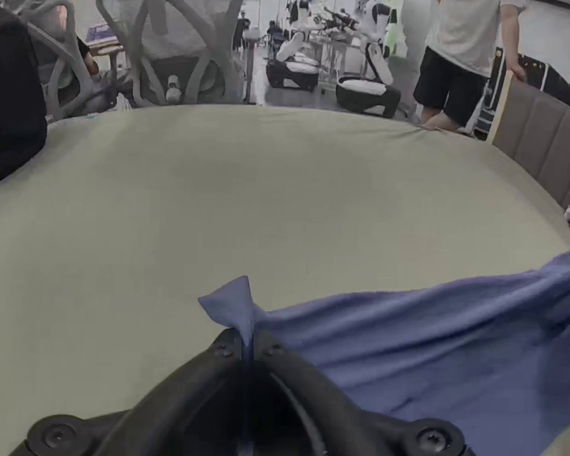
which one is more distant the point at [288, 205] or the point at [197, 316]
the point at [288, 205]
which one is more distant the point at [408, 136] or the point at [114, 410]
the point at [408, 136]
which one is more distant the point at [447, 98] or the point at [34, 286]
the point at [447, 98]
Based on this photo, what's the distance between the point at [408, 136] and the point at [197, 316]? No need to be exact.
0.84 m
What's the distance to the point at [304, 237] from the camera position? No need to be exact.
0.37 m
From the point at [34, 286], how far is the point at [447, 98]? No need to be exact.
1.82 m
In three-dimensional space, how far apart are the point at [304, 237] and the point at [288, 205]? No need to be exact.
0.08 m
